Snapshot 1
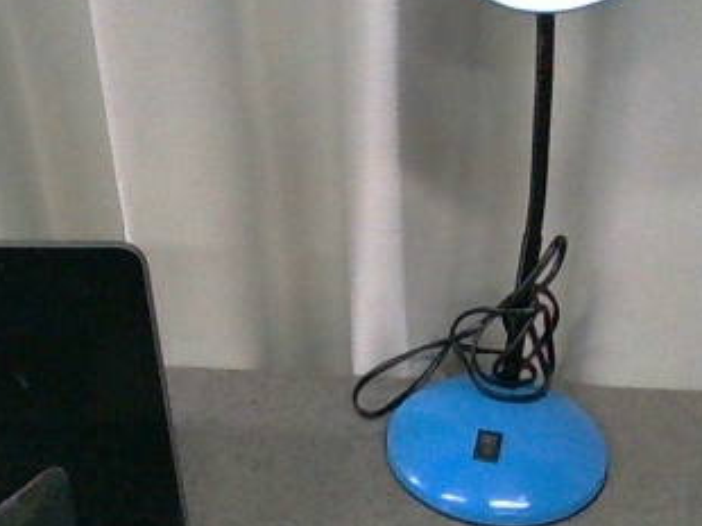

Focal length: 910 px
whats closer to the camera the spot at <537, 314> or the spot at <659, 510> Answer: The spot at <659, 510>
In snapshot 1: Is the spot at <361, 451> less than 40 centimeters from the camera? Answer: No
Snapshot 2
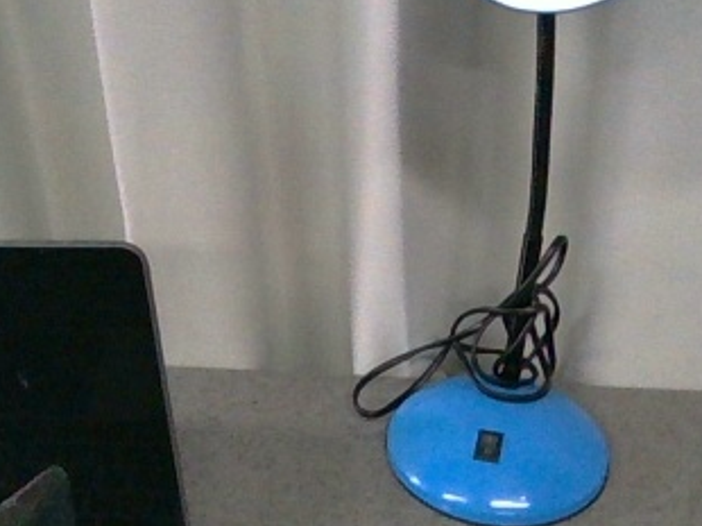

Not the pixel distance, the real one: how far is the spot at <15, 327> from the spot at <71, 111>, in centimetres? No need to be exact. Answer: 28 centimeters
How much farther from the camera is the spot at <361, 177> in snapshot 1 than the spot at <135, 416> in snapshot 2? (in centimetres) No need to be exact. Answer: 18 centimeters
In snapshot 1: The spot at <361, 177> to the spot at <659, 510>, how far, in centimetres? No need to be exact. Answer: 27 centimeters
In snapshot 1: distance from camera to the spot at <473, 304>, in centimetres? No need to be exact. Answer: 64 centimeters
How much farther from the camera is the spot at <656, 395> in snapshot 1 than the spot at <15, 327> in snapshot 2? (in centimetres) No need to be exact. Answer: 25 centimeters
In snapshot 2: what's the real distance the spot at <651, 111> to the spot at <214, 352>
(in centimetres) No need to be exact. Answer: 34 centimeters
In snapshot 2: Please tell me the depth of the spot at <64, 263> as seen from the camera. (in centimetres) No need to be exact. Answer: 35 centimeters
